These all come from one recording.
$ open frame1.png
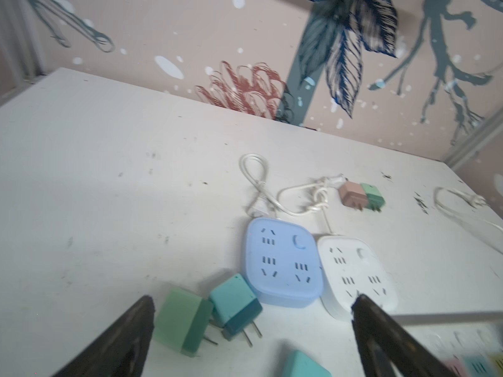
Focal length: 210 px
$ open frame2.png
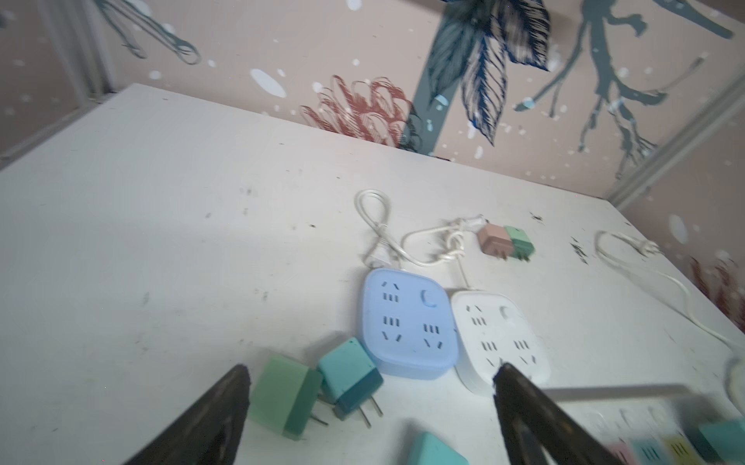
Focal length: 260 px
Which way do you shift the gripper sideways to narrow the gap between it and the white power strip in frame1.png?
right
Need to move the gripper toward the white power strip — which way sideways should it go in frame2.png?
right
